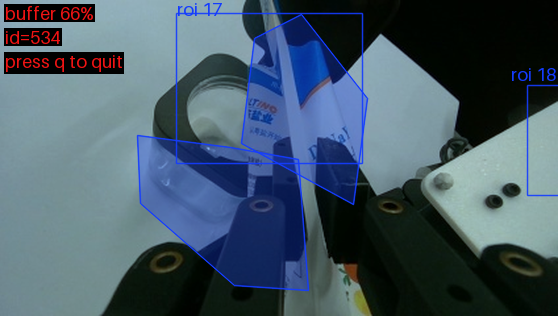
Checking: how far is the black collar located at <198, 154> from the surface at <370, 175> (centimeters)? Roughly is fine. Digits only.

21

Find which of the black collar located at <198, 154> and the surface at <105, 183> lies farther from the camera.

surface at <105, 183>

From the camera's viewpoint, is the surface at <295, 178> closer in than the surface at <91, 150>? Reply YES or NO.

YES

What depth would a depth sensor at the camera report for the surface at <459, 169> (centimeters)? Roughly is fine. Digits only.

9

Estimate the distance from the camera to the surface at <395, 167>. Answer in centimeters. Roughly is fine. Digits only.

32

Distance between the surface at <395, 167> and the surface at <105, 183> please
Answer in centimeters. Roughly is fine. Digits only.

28

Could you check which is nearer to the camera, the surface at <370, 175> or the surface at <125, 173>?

surface at <125, 173>

